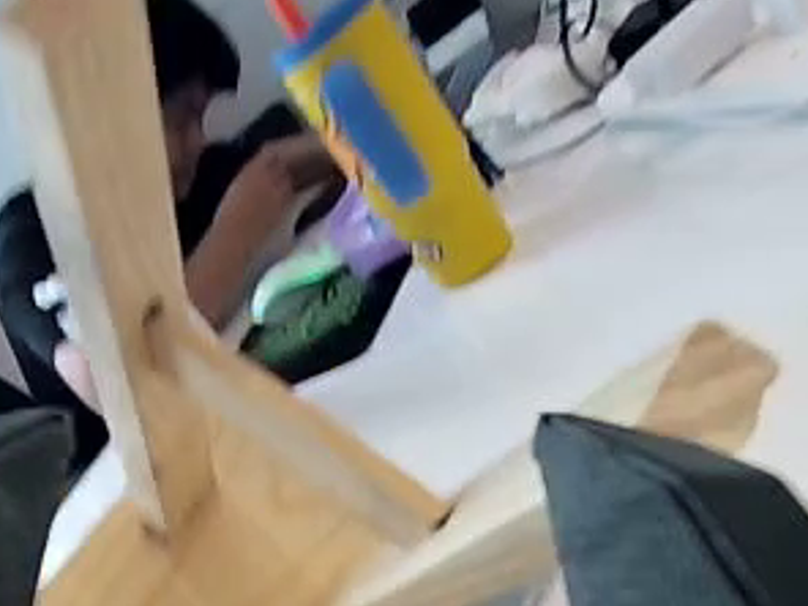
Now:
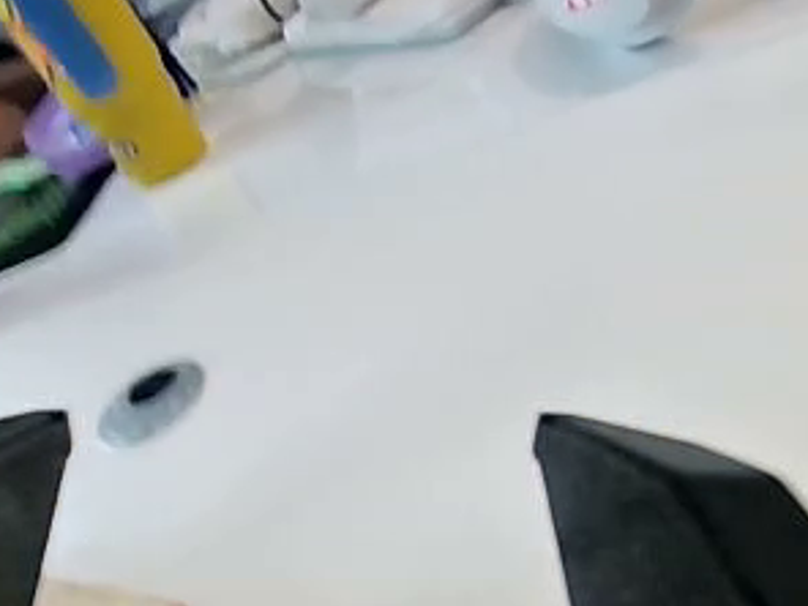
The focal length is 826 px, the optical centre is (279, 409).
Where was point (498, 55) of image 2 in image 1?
out of view
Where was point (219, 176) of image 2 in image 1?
[530, 274]
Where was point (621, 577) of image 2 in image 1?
on the gripper
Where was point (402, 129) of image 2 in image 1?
[772, 231]
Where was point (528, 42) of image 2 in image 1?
out of view
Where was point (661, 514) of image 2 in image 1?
on the gripper
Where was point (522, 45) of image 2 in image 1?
out of view
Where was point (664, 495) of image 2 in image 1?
on the gripper
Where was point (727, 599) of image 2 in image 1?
on the gripper
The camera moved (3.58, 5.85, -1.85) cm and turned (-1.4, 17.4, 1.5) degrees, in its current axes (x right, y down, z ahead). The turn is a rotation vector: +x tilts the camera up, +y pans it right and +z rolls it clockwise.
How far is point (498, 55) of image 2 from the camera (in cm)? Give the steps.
In image 1: out of view, so can't triangulate
Depth by eye ≈ 48.2 cm
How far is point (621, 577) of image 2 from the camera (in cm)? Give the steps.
In image 1: it moves with the camera, so can't triangulate
Depth by eye ≈ 8.0 cm
